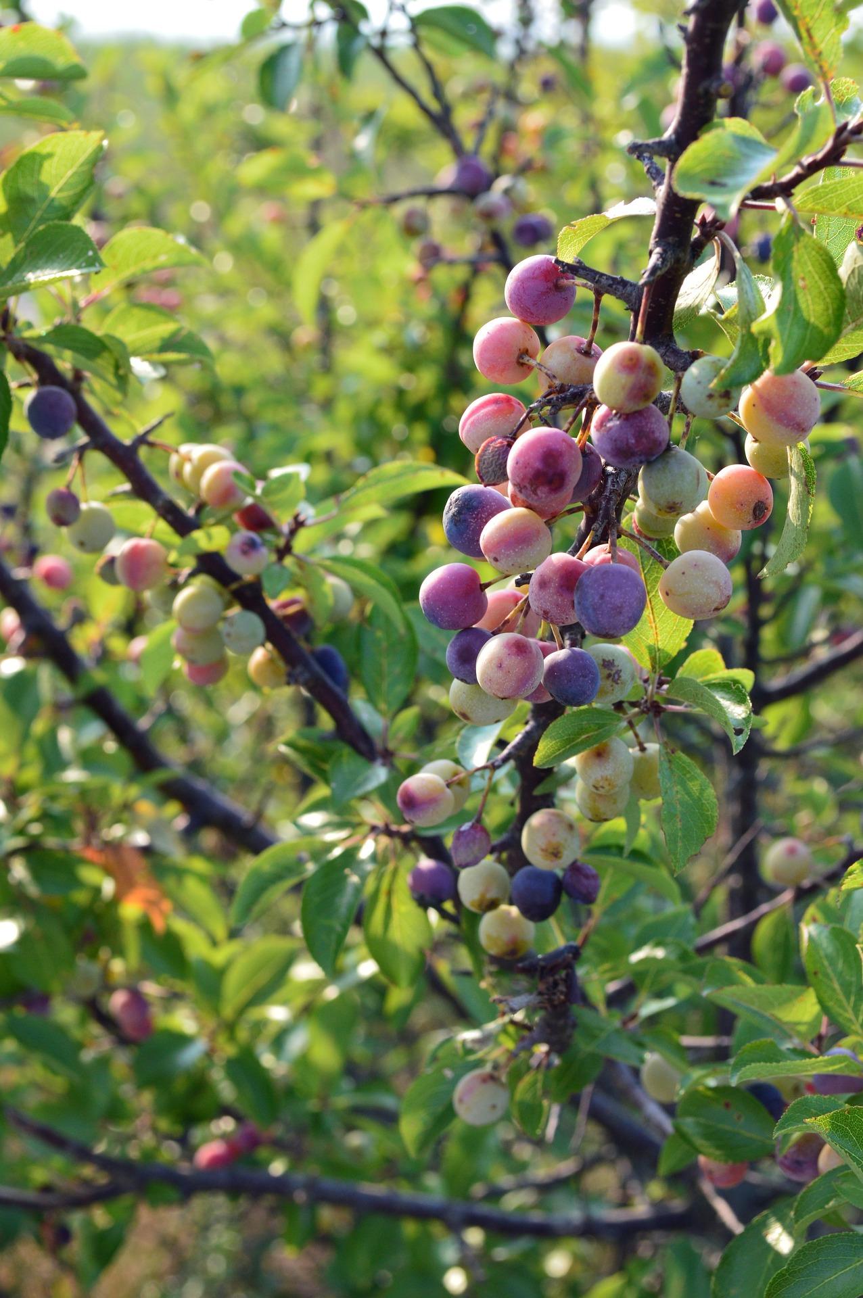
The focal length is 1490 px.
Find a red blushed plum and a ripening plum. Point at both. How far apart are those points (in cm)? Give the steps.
Red blushed plum: at (544, 468), depth: about 40.3 cm
Ripening plum: at (780, 407), depth: about 39.9 cm
Offset in the image plane: about 6.5 cm
Depth offset = 40.3 - 39.9 = 0.4 cm
Total distance = sqrt(offset in the image plane^2 + depth offset^2) = sqrt(6.5^2 + 0.4^2) = 6.5 cm
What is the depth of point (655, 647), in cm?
47.0
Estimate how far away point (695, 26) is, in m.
0.37
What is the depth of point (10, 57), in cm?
54.4
